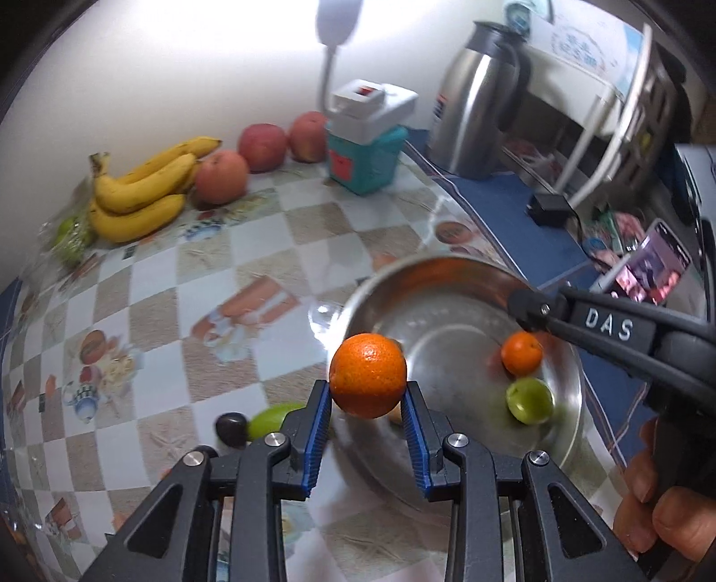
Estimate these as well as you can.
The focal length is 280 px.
Between the spot at (393,271) and the spot at (445,220), the lens is nearest to the spot at (393,271).
The spot at (482,536) and the spot at (445,220) are 0.330 meters apart.
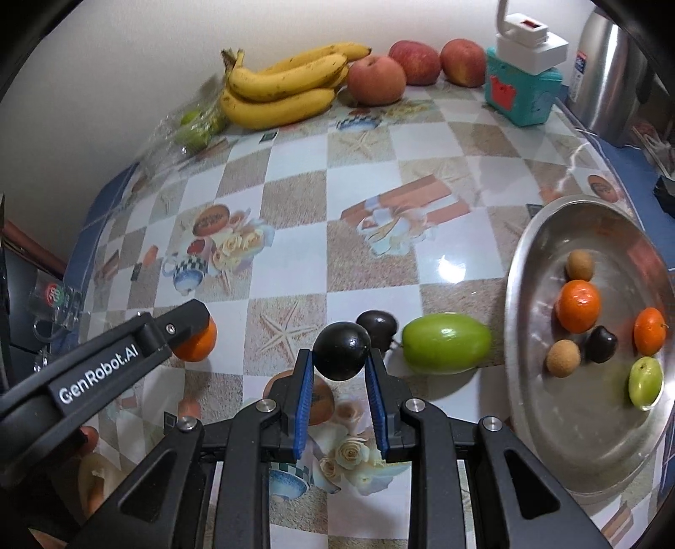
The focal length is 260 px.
Between the spot at (325,82) and the spot at (258,441), the lens is nearest to the spot at (258,441).
The spot at (146,319) and the spot at (504,213) are 0.238 meters apart.
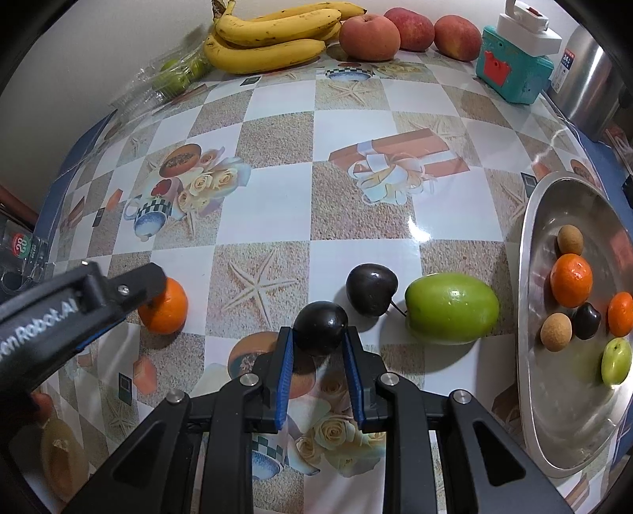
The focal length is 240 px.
Between the spot at (181,344) and the spot at (429,450), the lens is nearest to the spot at (429,450).
The spot at (141,135) and the spot at (420,250) are 0.351 meters apart.
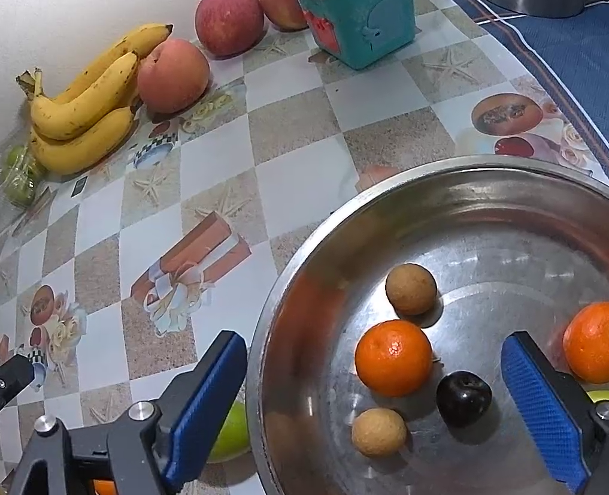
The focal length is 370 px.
Between the spot at (484,184) and the spot at (285,133), the lens is nearest to the spot at (484,184).
The spot at (355,183) and the spot at (605,41) are 0.276 meters apart.
